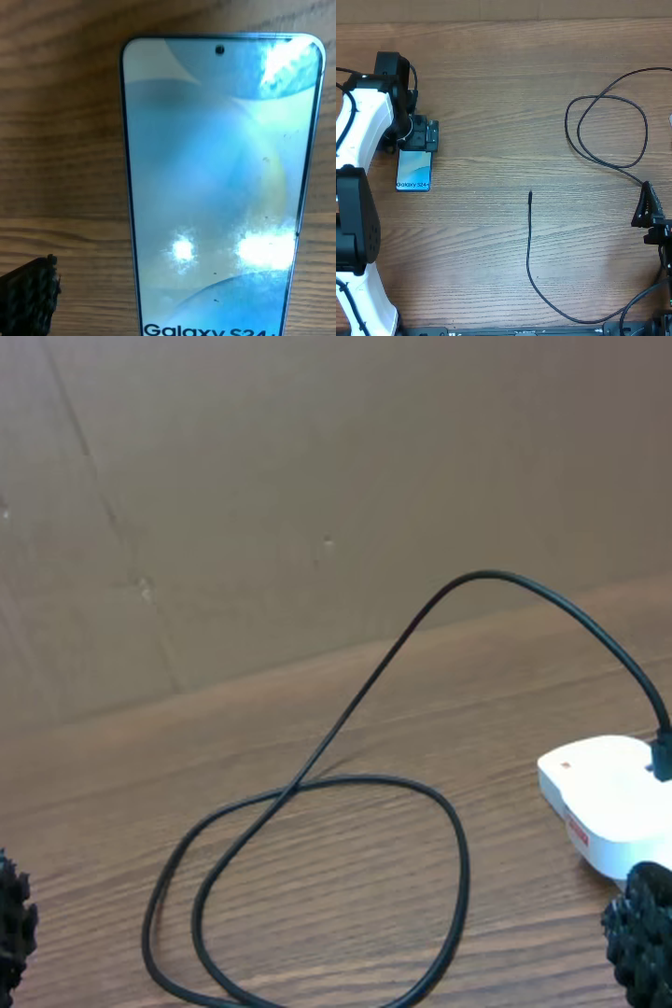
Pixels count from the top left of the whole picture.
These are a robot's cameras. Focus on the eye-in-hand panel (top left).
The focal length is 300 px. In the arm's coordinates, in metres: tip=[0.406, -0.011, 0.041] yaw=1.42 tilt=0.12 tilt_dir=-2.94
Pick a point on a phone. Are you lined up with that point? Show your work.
Phone: pixel (216, 168)
Spot straight below the gripper: (204, 217)
Gap right in the picture ~ 0.005 m
Gap up in the picture ~ 0.022 m
Picture right, in the arm's axes = (cos(yaw), sin(yaw)) = (cos(1.42), sin(1.42)) = (0.150, 0.989)
Picture up, in the arm's axes = (-sin(yaw), cos(yaw)) = (-0.989, 0.150)
Move = gap right * picture right + gap up * picture up = 0.005 * (0.150, 0.989) + 0.022 * (-0.989, 0.150) = (-0.021, 0.008) m
New position = tip + move = (0.406, -0.011) + (-0.021, 0.008) = (0.385, -0.003) m
Length of the move = sqrt((-0.021)**2 + 0.008**2) = 0.022 m
Lined up (within 0.02 m)? 0.022 >= 0.02, so no
